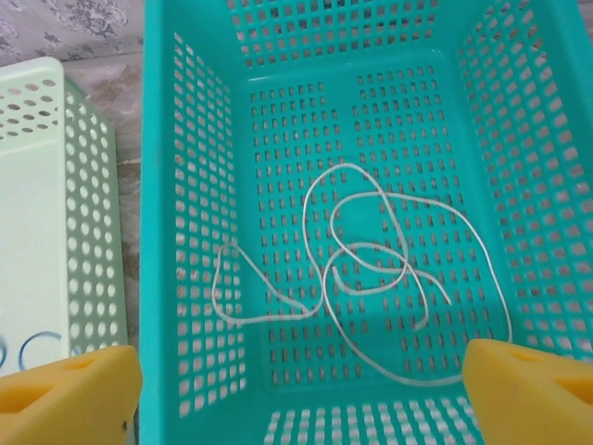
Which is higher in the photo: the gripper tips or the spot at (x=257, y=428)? The gripper tips
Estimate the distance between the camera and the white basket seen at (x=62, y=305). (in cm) 22.2 centimetres
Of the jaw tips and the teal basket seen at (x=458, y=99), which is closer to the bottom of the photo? The jaw tips
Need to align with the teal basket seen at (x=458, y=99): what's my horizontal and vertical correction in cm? Right 13.7 centimetres, then up 3.6 centimetres
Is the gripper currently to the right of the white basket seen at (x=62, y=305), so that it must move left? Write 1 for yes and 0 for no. 1
